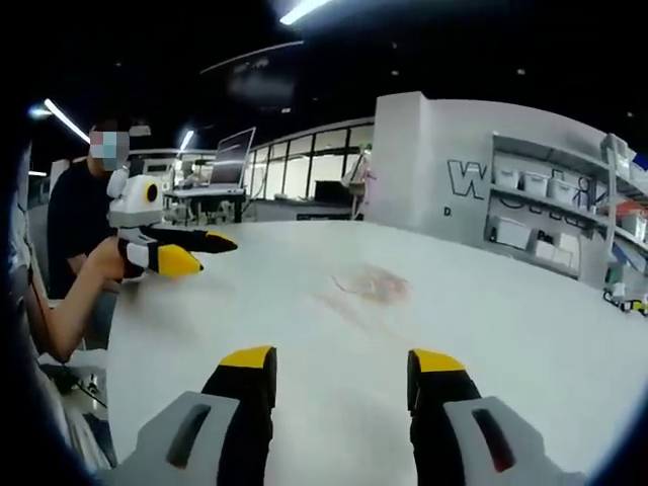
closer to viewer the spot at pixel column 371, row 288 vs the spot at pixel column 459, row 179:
The spot at pixel column 371, row 288.
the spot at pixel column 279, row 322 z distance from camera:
21.5 cm.
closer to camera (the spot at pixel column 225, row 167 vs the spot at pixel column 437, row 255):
The spot at pixel column 437, row 255.
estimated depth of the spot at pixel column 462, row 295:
33.2 cm.
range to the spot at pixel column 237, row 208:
86.2 cm.
